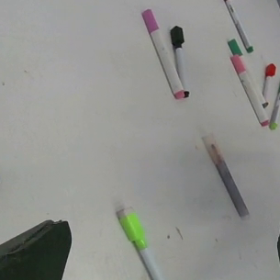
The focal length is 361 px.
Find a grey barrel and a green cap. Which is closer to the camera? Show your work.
Grey barrel: pixel (226, 177), depth ≈ 45.8 cm
Green cap: pixel (131, 228), depth ≈ 33.4 cm
Compare the depths: 33.4 < 45.8
Closer: green cap
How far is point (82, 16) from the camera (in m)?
0.393
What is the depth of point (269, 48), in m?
0.683
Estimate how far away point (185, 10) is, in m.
0.532
